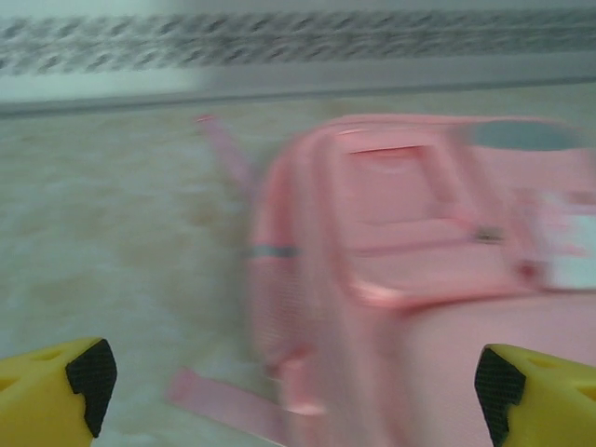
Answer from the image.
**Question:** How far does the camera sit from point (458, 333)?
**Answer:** 212 millimeters

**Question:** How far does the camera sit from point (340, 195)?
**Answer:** 263 millimeters

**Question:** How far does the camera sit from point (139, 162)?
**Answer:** 433 millimeters

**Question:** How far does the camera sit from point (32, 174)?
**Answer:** 409 millimeters

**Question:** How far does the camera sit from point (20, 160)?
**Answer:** 422 millimeters

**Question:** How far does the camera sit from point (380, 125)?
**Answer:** 317 millimeters

